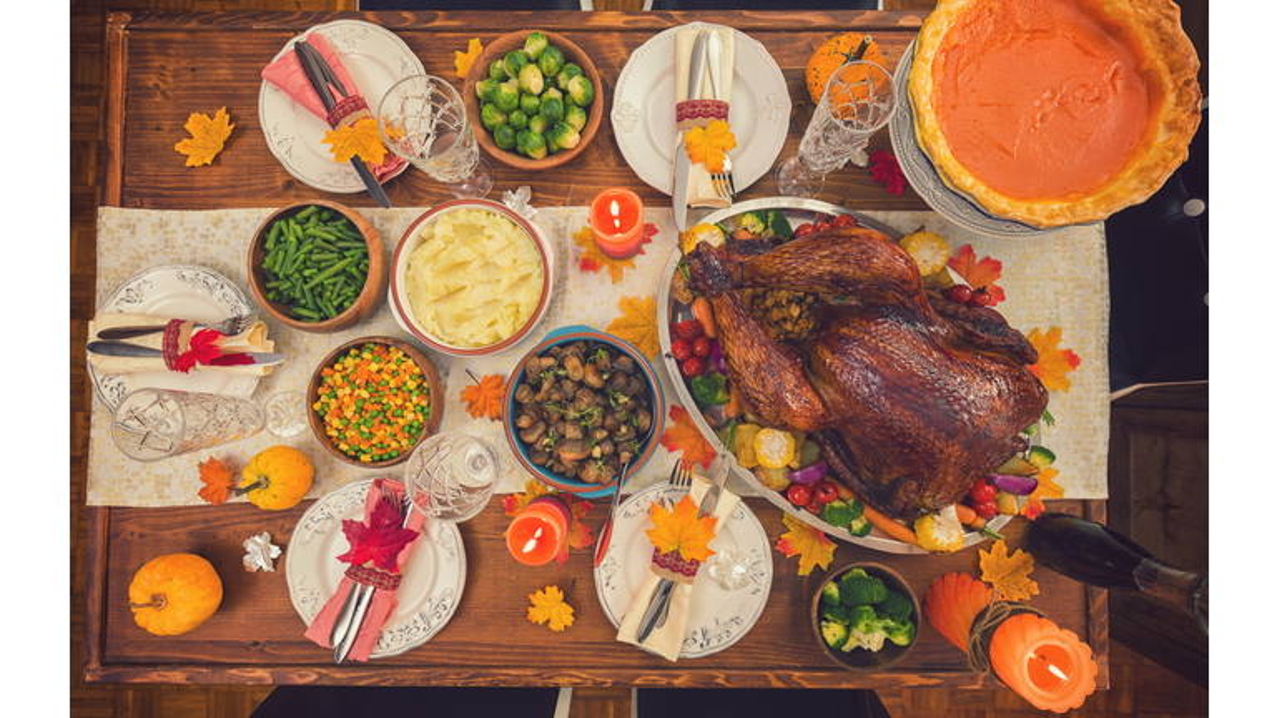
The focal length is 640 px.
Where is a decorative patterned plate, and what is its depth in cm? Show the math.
Location: (931, 178)
Endpoints: (895, 75), (1001, 238)
Span in pixels = sqrt((1001 - 895)^2 + (238 - 75)^2) = 194 px
Physical span ≈ 21.7 cm
Distance = focal length * physical span / span in pixels = 640 * 21.7 / 194 = 71.6 cm
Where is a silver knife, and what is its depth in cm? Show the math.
Location: (160, 353)
Endpoints: (87, 348), (286, 358)
Span in pixels = sqrt((286 - 87)^2 + (358 - 348)^2) = 199 px
Physical span ≈ 24.7 cm
Distance = focal length * physical span / span in pixels = 640 * 24.7 / 199 = 79.4 cm
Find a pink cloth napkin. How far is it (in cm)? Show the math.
Location: (378, 597)
Endpoints: (350, 657), (403, 484)
Span in pixels = sqrt((403 - 350)^2 + (657 - 484)^2) = 181 px
Physical span ≈ 22.6 cm
Distance = focal length * physical span / span in pixels = 640 * 22.6 / 181 = 79.9 cm
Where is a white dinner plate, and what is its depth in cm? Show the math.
Location: (659, 100)
Endpoints: (612, 112), (788, 108)
Span in pixels = sqrt((788 - 612)^2 + (112 - 108)^2) = 176 px
Physical span ≈ 22.9 cm
Distance = focal length * physical span / span in pixels = 640 * 22.9 / 176 = 83.3 cm
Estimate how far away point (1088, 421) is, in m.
0.84
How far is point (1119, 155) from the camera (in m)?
0.69
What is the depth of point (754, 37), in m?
0.85
